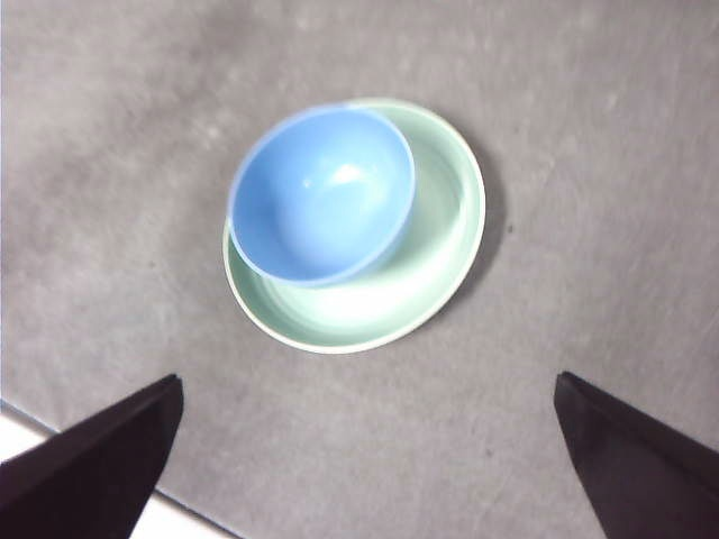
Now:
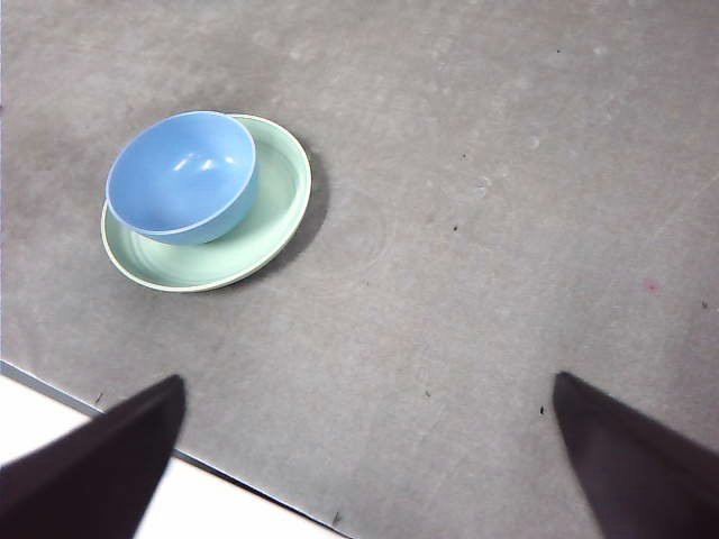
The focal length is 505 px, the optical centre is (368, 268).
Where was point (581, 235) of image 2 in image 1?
[682, 226]
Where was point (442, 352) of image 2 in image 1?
[503, 396]
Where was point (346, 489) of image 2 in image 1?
out of view
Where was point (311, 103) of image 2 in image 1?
[325, 83]
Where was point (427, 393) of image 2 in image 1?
[488, 452]
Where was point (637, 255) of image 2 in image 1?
out of view
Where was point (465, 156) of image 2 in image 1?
[518, 131]
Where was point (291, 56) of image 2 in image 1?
[299, 26]
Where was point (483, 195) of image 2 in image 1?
[545, 182]
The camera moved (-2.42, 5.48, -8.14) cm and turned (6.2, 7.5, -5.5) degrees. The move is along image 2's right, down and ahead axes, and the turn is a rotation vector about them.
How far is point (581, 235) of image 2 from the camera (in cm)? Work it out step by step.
Same point in image 1: (682, 226)
Lens distortion: small
Without the rotation = (682, 226) rotated by (-6.2, -7.5, 5.5) degrees = (597, 307)
Shift in y = 307 − 235 = 72 px
Pixels from centre = 307 − 268 = 39 px
Depth = (focal length × move down − pixels from centre × move ahead) / shift = (505 × 5.48 − 39 × (-8.14)) / 72 = (2767.4 − (-317.46)) / 72 = 3084.86 / 72 = 42.8 cm
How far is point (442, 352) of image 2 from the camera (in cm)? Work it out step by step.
Same point in image 1: (503, 396)
Lens distortion: small
Without the rotation = (503, 396) rotated by (-6.2, -7.5, 5.5) degrees = (422, 462)
Shift in y = 462 − 352 = 110 px
Pixels from centre = 462 − 268 = 194 px
Depth = (focal length × move down − pixels from centre × move ahead) / shift = (505 × 5.48 − 194 × (-8.14)) / 110 = (2767.4 − (-1579.16)) / 110 = 4346.56 / 110 = 39.5 cm
